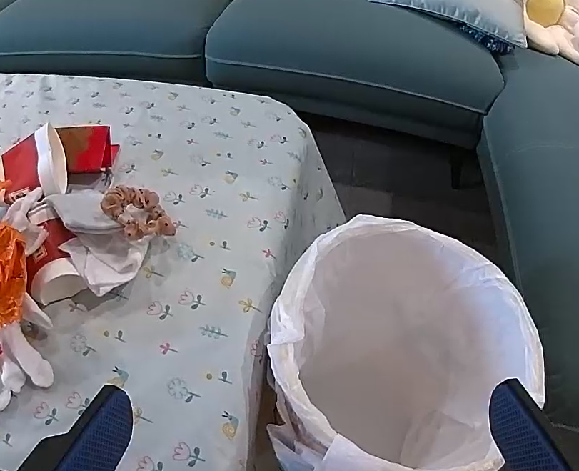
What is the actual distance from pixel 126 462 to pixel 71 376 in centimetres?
8.7

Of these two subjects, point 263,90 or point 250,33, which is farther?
point 263,90

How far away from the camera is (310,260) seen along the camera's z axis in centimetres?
37.7

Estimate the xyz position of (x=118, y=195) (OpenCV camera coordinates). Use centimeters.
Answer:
(-16.3, -4.0, 40.2)

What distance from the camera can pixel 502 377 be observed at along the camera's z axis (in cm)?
38.6

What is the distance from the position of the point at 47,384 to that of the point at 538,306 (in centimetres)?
61.9

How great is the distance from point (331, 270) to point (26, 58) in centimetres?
107.0

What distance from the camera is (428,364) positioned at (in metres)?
0.51

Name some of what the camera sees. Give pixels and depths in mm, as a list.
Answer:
- white liner (404, 351): 518 mm
- pale blue flowered cloth (197, 329): 362 mm
- brown scrunchie (136, 211): 419 mm

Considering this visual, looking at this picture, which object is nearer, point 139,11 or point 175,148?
point 175,148

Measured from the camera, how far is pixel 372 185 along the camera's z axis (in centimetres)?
119.0

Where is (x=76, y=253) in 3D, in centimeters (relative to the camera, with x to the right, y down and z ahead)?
(-18.8, 1.3, 35.9)

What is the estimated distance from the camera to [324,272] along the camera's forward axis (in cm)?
41.5

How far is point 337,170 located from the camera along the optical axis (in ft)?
3.98

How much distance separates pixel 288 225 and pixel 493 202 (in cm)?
62.2

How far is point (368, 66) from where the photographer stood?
0.95 meters

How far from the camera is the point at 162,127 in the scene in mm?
547

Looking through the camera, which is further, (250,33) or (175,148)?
(250,33)
